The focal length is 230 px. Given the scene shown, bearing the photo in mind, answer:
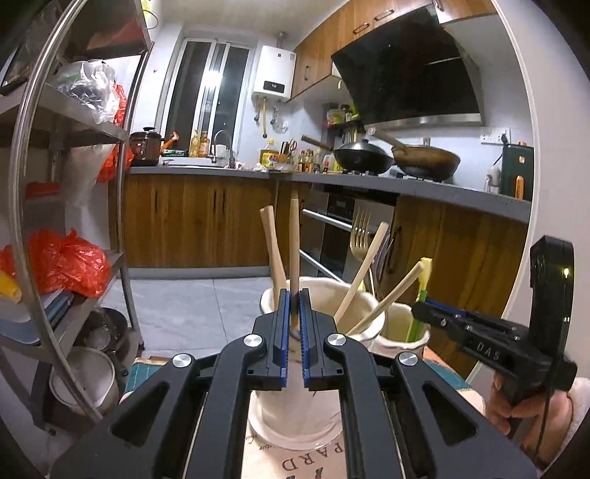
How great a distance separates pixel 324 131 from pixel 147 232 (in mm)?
1634

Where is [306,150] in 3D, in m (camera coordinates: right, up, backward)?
(0.120, 0.784, -1.840)

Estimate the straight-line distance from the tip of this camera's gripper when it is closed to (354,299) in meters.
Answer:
0.062

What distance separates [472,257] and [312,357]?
52.4 cm

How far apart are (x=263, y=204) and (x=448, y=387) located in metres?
1.573

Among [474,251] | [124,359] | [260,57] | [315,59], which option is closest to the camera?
[474,251]

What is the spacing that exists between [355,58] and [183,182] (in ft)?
4.431

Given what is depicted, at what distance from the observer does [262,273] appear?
1.715m

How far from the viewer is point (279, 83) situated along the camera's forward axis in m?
1.692

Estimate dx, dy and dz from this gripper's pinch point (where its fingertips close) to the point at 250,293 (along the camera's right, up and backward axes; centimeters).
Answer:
(-28.1, -31.1, -134.8)

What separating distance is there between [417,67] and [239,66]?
178.8 centimetres

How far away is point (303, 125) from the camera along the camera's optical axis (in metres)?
1.812

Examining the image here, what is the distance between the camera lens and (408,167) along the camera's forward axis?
80.0cm

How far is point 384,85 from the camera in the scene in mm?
1021

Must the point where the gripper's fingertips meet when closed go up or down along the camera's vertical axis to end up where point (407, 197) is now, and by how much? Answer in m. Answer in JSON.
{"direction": "up", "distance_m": 0.163}

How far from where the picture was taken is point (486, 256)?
0.367 m

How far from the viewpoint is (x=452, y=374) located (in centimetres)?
23.3

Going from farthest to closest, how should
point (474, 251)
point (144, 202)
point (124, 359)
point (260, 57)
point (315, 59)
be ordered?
point (260, 57)
point (315, 59)
point (144, 202)
point (124, 359)
point (474, 251)

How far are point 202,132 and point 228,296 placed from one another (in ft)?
4.939

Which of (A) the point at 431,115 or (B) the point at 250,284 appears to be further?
(B) the point at 250,284

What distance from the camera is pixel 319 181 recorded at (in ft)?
3.313

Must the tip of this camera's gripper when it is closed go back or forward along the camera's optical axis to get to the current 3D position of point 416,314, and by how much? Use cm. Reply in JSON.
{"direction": "forward", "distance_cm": 5.1}

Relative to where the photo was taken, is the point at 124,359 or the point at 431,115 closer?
the point at 124,359

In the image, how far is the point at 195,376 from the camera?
6.3 centimetres

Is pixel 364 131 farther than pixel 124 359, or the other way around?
pixel 364 131

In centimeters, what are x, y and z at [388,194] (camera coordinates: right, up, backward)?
(31.0, 15.1, -67.6)

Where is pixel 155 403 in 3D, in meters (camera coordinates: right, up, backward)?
(-0.044, -0.052, -0.048)
